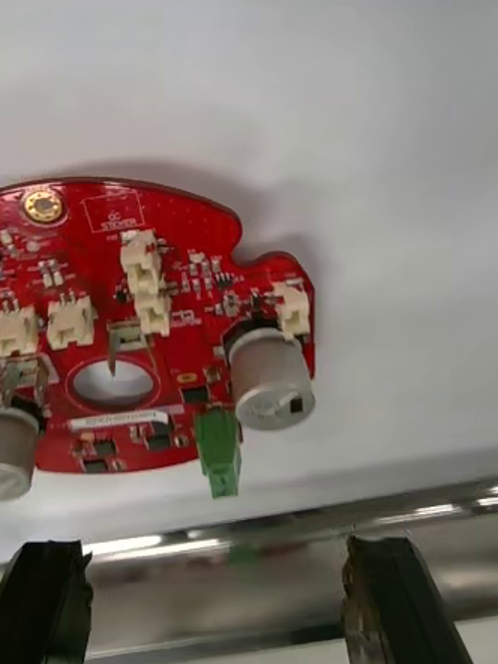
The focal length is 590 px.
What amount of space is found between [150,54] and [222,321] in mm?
53

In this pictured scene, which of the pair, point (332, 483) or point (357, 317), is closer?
point (357, 317)

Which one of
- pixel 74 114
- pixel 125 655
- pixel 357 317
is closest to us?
pixel 74 114

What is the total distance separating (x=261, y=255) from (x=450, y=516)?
10.1 cm

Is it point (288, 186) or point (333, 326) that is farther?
point (333, 326)

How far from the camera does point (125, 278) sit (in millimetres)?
110

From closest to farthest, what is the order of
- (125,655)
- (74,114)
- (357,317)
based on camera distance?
(74,114) < (357,317) < (125,655)

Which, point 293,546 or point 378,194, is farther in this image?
point 293,546

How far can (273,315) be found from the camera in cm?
12.2

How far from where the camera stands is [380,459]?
0.17 m

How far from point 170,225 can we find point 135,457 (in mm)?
74

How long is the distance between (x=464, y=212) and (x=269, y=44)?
55mm

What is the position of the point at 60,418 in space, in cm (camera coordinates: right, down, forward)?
(-4.4, 2.0, 13.9)

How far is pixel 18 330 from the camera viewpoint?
109mm

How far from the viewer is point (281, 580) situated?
16.7cm

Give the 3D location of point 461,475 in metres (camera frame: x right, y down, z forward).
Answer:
(0.062, 0.042, 0.178)

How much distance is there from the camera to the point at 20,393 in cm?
13.1

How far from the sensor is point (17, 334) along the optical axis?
109mm

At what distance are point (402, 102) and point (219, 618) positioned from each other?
13.5 cm

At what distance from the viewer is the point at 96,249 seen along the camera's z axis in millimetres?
104

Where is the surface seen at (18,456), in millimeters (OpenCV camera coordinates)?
(-49, 26, 125)

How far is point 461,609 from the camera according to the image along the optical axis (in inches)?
6.43
